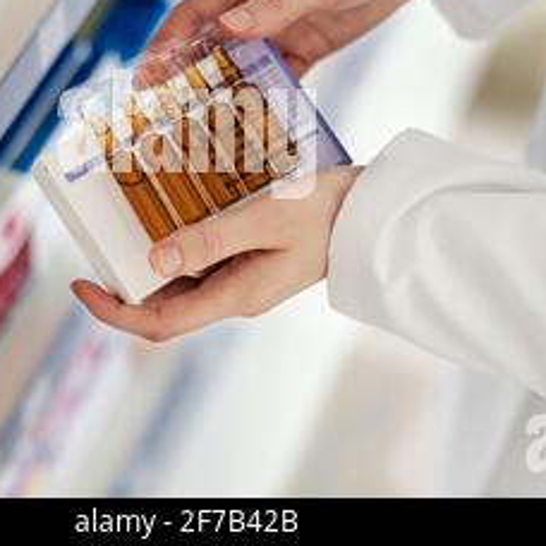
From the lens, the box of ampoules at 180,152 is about 98.7 centimetres away.
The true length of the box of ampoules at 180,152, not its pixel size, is 12.7 centimetres.
